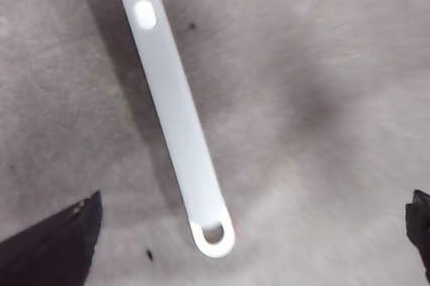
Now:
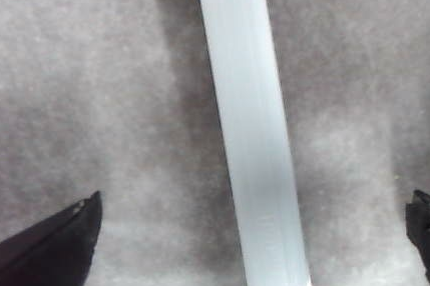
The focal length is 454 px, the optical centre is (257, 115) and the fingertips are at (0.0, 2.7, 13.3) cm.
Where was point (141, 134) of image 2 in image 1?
[110, 139]
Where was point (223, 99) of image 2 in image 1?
[159, 110]
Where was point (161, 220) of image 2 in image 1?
[129, 191]
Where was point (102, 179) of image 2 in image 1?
[88, 171]
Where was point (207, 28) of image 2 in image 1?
[145, 70]
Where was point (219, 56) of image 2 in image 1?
[154, 86]
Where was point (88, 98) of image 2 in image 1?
[73, 122]
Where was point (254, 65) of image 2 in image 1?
[176, 89]
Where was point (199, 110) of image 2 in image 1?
[145, 120]
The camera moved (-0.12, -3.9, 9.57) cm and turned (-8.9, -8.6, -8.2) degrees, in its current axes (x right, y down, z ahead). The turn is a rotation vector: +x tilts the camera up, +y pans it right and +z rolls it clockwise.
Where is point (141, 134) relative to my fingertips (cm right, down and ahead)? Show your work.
Match in image 1: (110, 139)
Lens distortion: small
Corrected for the turn = (110, 139) rotated by (8.9, 8.6, 8.2) degrees = (185, 53)
Shift in y = 53 - 134 = -81 px
Pixels from centre = 53 - 115 = -62 px
Depth = (focal length * move down - pixels from centre * move ahead) / shift = (454 * (-3.9) - (-62) * 9.57) / (-81) = (-1770.6 - (-593.34)) / (-81) = -1177.26 / (-81) = 14.5 cm
Right of the camera = (x - centre x) * depth / focal length = (141 - 257) * 14.5 / 454 = -3.7 cm
Down from the camera = (y - centre y) * depth / focal length = (134 - 115) * 14.5 / 454 = 0.6 cm
From the fingertips = (right, down, depth) - fingertips = (-3.7, 0.6, 14.5) - (0.0, 2.7, 13.3) = (-3.7, -2.1, 1.2) cm
Is that point where the fingertips would close? no
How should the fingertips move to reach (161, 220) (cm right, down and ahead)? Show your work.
Match in image 1: (129, 191)
Lens distortion: small
Corrected for the turn = (129, 191) rotated by (8.9, 8.6, 8.2) degrees = (197, 105)
Shift in y = 105 - 220 = -115 px
Pixels from centre = 105 - 115 = -10 px
Depth = (focal length * move down - pixels from centre * move ahead) / shift = (454 * (-3.9) - (-10) * 9.57) / (-115) = (-1770.6 - (-95.7)) / (-115) = -1674.9 / (-115) = 14.6 cm
Right of the camera = (x - centre x) * depth / focal length = (161 - 257) * 14.6 / 454 = -3.1 cm
Down from the camera = (y - centre y) * depth / focal length = (220 - 115) * 14.6 / 454 = 3.4 cm
From the fingertips = (right, down, depth) - fingertips = (-3.1, 3.4, 14.6) - (0.0, 2.7, 13.3) = (-3.1, 0.7, 1.3) cm
Is that point where the fingertips would close? maybe
